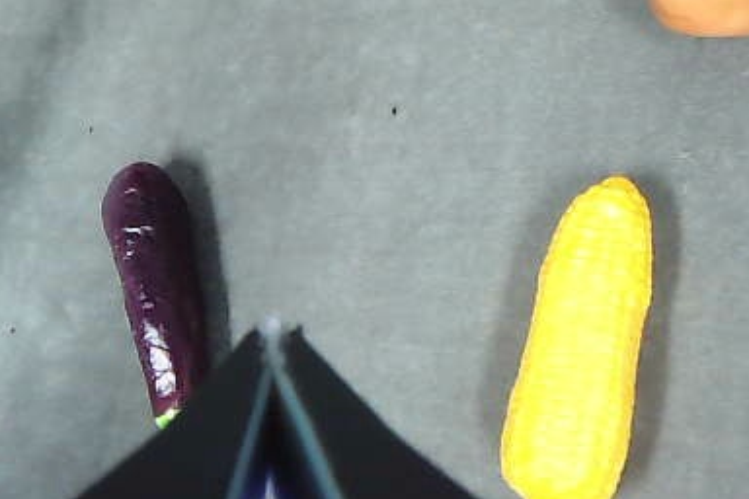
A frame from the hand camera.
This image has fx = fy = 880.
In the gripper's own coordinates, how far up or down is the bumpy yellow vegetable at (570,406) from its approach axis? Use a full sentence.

In the eye-in-hand camera, the up/down gap between the gripper's aim and the bumpy yellow vegetable at (570,406) is 121 millimeters down.

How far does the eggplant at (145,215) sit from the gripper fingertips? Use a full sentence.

The Euclidean distance from the gripper fingertips to the eggplant at (145,215) is 342 millimeters.

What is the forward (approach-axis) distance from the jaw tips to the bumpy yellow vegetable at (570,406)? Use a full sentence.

The axial distance from the jaws to the bumpy yellow vegetable at (570,406) is 153 millimeters.

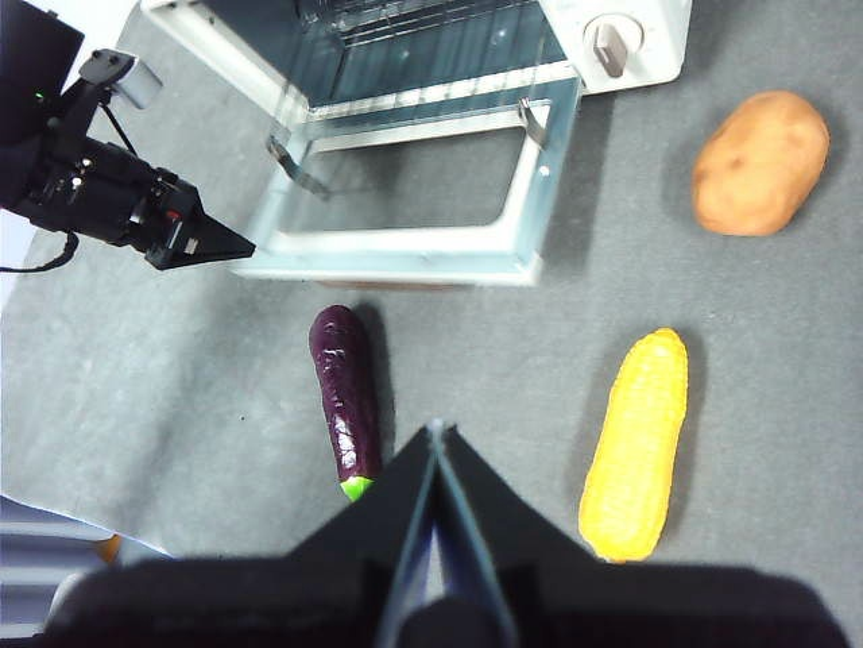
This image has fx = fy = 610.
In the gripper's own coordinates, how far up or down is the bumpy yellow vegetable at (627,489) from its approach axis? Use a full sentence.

In the eye-in-hand camera, the up/down gap between the gripper's aim and the bumpy yellow vegetable at (627,489) is 126 millimeters down.

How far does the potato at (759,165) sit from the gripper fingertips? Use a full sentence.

The Euclidean distance from the gripper fingertips to the potato at (759,165) is 290 millimeters.

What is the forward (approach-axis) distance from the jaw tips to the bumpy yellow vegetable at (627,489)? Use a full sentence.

The axial distance from the jaws to the bumpy yellow vegetable at (627,489) is 153 millimeters.

